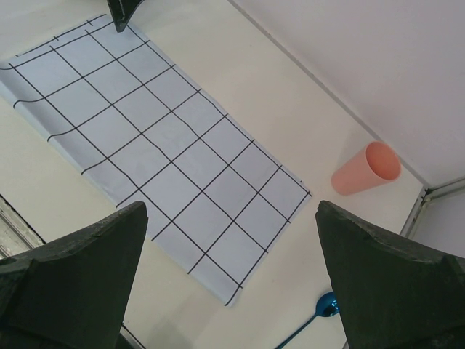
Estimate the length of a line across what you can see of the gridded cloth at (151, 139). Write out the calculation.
Actual span ≈ 60.8 cm
Endpoints: (46, 42), (269, 250)
Span in the image = √((269 − 46)² + (250 − 42)²) = 305 px
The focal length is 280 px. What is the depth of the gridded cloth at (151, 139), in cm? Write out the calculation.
Depth = focal length × actual span ÷ span in the image = 280 × 60.8 ÷ 305 = 55.8 cm
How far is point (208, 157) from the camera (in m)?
0.58
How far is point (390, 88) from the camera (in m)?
0.69
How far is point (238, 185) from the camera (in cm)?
57.7
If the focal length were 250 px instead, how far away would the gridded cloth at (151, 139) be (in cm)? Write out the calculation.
Depth = focal length × actual span ÷ span in the image = 250 × 60.8 ÷ 305 = 49.8 cm
